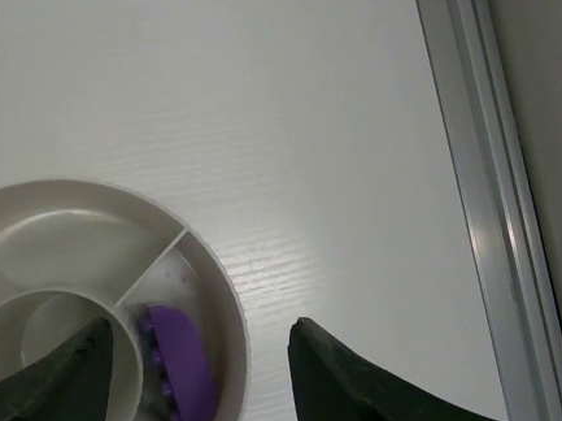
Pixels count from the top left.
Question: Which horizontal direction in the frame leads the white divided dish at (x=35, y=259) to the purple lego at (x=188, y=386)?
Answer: right

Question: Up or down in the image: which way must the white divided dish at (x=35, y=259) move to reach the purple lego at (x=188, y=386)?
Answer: down

